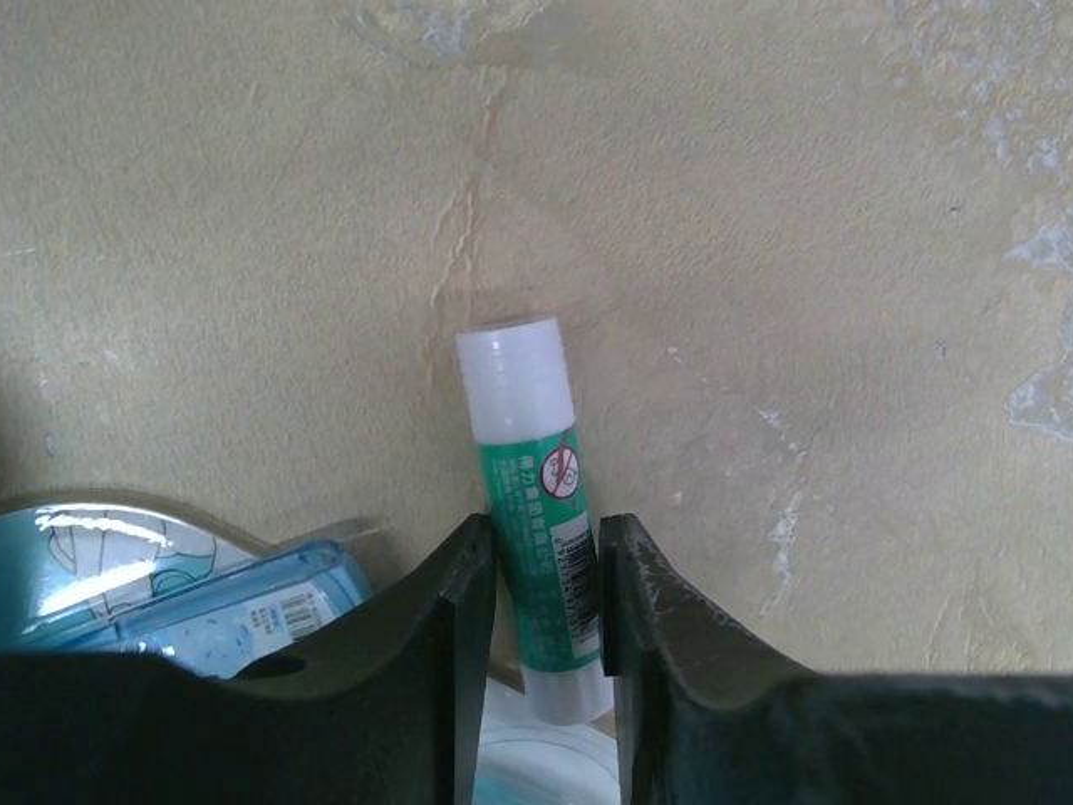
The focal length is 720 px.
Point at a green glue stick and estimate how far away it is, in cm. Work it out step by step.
Location: (533, 478)
Opposite edges: (505, 326), (581, 723)
Apparent span = sqrt((581 - 505)^2 + (723 - 326)^2) = 404 px
True span ≈ 8.0 cm
Depth = focal length * true span / apparent span = 720 * 8.0 / 404 = 14.3 cm
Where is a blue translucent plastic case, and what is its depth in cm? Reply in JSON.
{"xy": [252, 612], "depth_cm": 12.9}
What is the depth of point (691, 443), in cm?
16.0
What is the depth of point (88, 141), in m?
0.125
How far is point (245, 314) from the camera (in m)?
0.136
